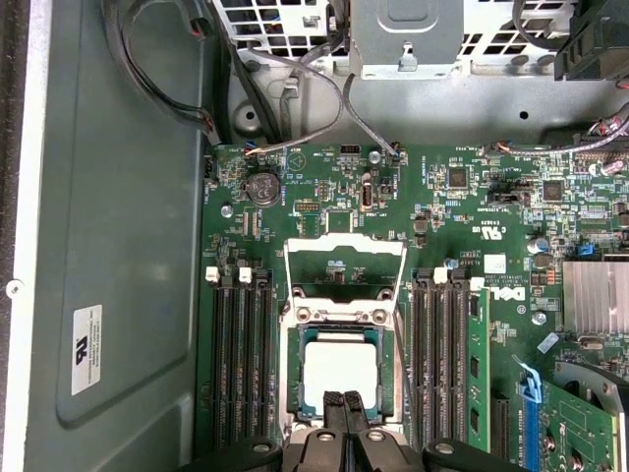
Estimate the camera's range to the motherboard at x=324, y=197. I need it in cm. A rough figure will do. 25 centimeters
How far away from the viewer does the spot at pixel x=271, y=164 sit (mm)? 253 millimeters
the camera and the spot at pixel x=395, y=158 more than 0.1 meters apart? yes
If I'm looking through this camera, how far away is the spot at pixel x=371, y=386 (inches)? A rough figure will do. 9 inches
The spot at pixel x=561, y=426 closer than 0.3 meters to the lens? yes
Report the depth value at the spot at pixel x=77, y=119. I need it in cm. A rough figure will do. 14 centimeters
